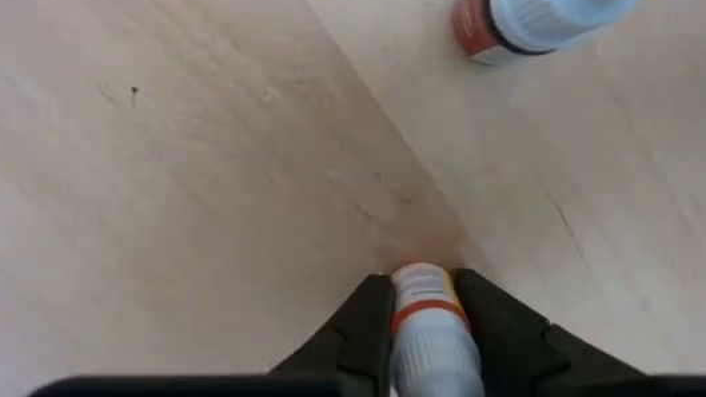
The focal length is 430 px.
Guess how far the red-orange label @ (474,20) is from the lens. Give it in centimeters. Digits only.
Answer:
8.2
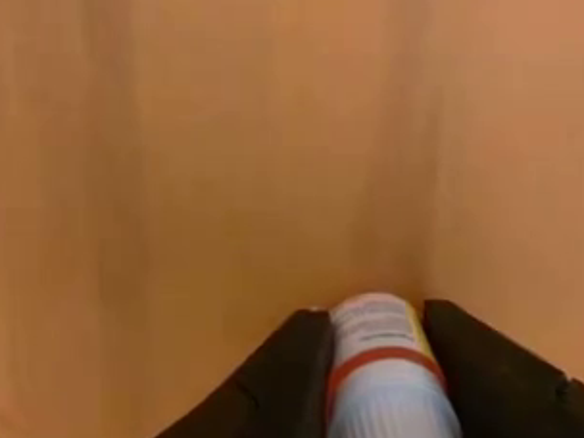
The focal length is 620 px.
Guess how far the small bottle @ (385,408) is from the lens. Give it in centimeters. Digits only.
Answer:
7.7
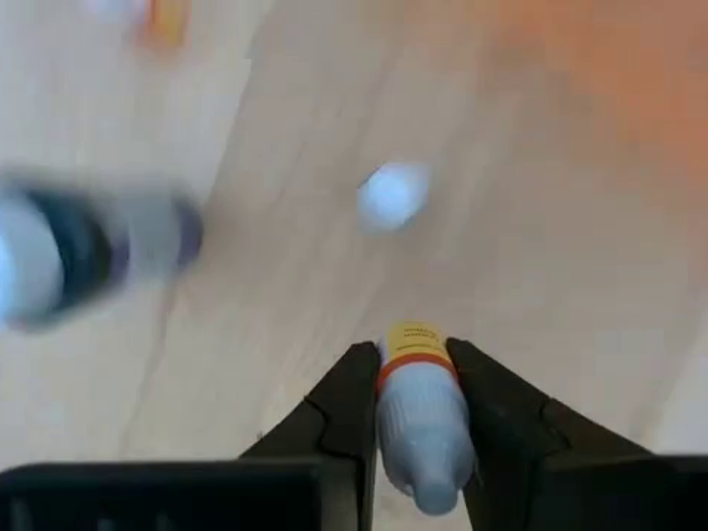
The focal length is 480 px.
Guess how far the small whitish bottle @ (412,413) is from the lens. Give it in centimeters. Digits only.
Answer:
7.4
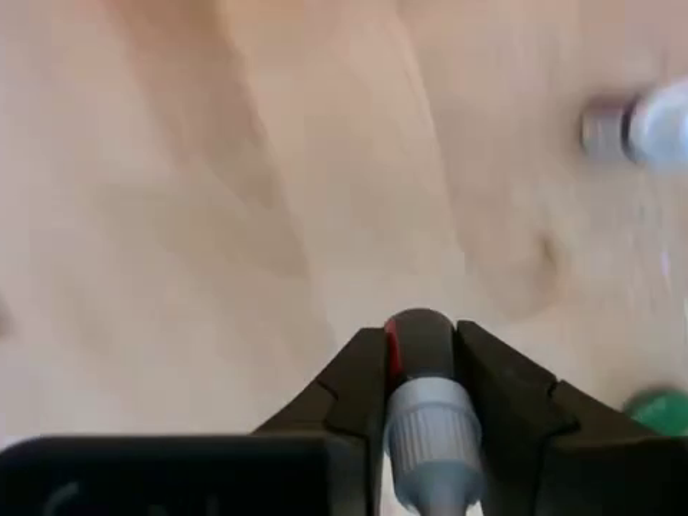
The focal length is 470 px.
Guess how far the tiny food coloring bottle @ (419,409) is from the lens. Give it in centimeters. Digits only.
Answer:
7.4
